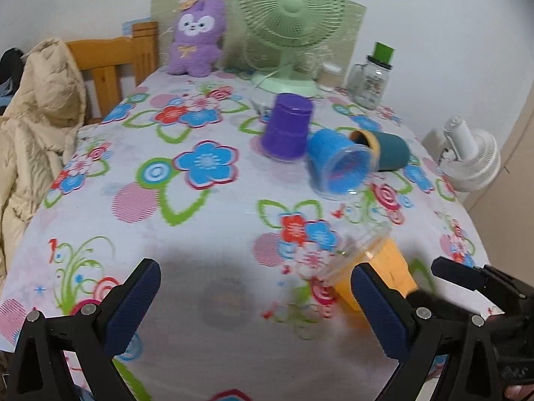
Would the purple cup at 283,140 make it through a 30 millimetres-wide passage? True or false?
false
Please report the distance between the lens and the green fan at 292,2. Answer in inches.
approx. 11.7 inches
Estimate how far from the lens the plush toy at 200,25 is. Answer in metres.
approx. 0.432 metres
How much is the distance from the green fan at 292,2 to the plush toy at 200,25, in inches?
approx. 9.7 inches
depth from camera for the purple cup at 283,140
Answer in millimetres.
approx. 288 millimetres
